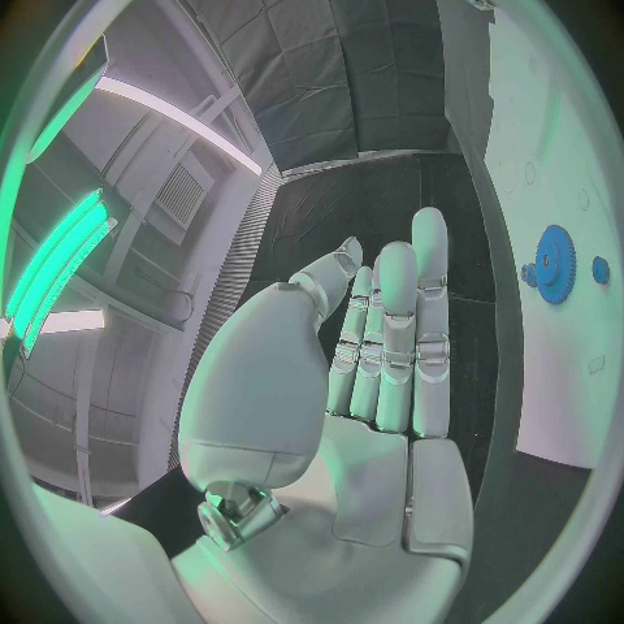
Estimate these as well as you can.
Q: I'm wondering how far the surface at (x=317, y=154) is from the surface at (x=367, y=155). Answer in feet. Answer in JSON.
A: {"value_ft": 1.1}
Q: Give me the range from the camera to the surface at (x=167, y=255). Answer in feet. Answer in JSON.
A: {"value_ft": 4.5}
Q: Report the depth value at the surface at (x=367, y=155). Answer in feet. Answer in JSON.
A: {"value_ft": 3.2}
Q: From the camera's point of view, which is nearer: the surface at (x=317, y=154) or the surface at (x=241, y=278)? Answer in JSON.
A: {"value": "surface at (x=317, y=154)"}
